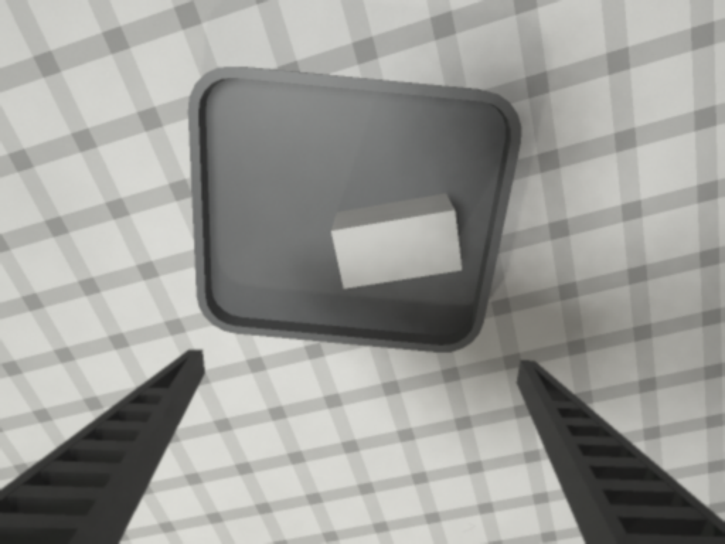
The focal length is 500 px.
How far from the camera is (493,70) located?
0.20m

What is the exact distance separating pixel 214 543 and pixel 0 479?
0.426ft

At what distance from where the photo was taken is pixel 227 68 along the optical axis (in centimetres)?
18.9

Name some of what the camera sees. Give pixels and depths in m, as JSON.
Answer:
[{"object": "tray", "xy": [329, 165], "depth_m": 0.211}, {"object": "block", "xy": [397, 241], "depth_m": 0.194}]

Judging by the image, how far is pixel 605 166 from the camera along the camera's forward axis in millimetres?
210

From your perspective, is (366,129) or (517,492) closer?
(366,129)

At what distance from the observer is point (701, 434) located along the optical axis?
26.2 cm

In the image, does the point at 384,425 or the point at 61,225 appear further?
the point at 384,425

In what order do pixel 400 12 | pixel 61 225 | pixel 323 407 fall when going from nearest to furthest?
pixel 400 12
pixel 61 225
pixel 323 407

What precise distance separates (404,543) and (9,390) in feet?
0.78

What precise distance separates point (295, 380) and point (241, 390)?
0.03 metres

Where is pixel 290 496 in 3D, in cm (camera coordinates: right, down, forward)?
(-4.1, 13.0, 28.8)

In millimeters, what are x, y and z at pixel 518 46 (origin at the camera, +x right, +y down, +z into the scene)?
(61, -88, 194)

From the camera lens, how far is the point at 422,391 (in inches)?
10.13

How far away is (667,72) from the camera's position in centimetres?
19.6

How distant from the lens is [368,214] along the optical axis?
205 mm

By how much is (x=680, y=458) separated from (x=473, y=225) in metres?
0.18

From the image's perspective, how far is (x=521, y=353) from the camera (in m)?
0.25
